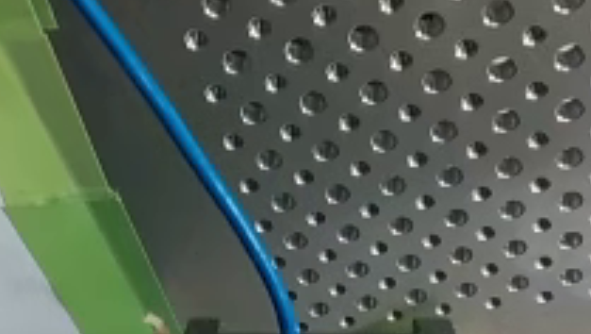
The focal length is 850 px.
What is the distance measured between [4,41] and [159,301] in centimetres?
12.6

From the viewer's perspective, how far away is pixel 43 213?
0.32 metres

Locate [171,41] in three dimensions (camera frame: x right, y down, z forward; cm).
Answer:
(-3.8, -3.8, 26.7)

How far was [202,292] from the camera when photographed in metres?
0.34

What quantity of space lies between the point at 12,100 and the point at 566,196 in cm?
19.4

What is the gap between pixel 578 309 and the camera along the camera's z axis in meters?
0.34

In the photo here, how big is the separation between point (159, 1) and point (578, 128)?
14.0cm

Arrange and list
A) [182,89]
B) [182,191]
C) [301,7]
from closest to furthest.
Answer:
[301,7] → [182,89] → [182,191]

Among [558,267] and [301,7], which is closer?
[301,7]

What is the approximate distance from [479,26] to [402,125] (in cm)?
4.2

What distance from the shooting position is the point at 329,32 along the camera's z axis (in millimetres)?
263

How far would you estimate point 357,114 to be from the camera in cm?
28.3

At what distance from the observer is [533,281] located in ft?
1.08

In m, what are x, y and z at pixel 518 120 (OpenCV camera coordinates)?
(0.073, -0.015, 0.282)

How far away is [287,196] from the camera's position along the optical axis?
311 millimetres

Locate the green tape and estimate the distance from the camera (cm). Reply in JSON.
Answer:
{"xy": [60, 196], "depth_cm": 31.1}

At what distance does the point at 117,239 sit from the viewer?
32.4 cm

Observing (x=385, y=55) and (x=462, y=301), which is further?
(x=462, y=301)
